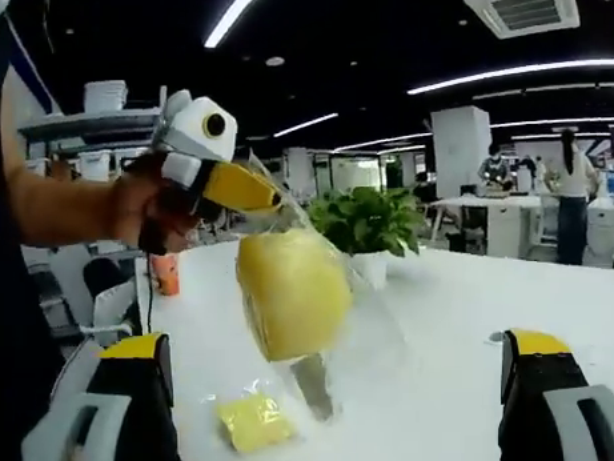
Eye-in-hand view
Could you estimate how far the yellow silicone block seen at 293,293 is from the camera in centimeters? Just the number.
13.7
How far is the spot at 164,263 located from the smaller yellow block seen at 256,421 in centimeters? Just the number.
72.1
Of the smaller yellow block seen at 256,421 and the spot at 164,263, which is a longer way from the camera?
spot at 164,263
